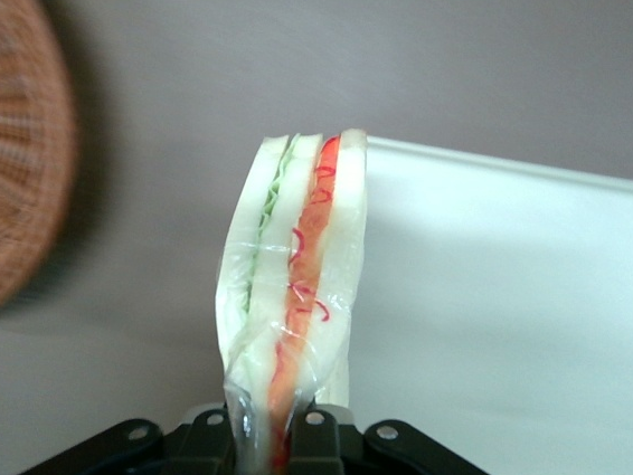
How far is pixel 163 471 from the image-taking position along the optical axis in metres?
0.088

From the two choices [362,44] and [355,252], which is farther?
[362,44]

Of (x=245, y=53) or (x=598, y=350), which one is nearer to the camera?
(x=245, y=53)

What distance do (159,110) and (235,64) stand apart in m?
0.062

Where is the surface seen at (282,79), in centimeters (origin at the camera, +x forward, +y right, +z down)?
(29.1, -2.3, -10.5)

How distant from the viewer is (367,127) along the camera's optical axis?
0.960 ft

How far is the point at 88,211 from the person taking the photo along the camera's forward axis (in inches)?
12.50

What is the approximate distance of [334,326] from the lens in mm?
136

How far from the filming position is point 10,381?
357 mm

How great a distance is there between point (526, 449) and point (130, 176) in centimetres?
36.2

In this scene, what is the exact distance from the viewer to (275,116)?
0.296 metres

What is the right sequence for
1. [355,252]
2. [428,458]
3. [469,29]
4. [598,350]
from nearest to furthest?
[428,458], [355,252], [469,29], [598,350]

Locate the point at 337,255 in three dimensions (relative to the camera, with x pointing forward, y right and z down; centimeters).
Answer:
(14.5, 0.7, 0.6)

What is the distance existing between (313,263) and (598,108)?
243mm

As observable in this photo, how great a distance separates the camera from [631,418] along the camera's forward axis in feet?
1.049

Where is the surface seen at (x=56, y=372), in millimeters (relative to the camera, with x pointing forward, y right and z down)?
(352, -216, 112)

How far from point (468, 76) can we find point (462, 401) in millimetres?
234

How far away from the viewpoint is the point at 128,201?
0.314m

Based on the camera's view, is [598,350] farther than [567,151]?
Yes

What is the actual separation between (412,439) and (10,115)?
0.324 m

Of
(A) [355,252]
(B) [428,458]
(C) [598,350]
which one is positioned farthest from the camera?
(C) [598,350]

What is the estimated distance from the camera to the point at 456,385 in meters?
0.325

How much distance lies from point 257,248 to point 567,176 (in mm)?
235
